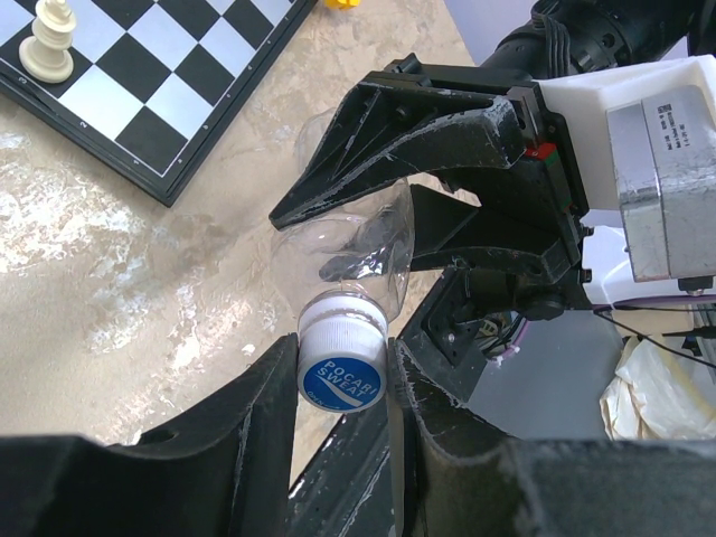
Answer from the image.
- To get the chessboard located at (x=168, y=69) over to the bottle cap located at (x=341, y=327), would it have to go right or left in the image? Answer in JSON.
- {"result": "right"}
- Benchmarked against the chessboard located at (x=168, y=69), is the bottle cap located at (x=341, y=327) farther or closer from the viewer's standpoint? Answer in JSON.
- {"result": "closer"}
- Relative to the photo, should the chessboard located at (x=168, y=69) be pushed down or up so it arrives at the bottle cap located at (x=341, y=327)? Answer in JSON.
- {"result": "down"}
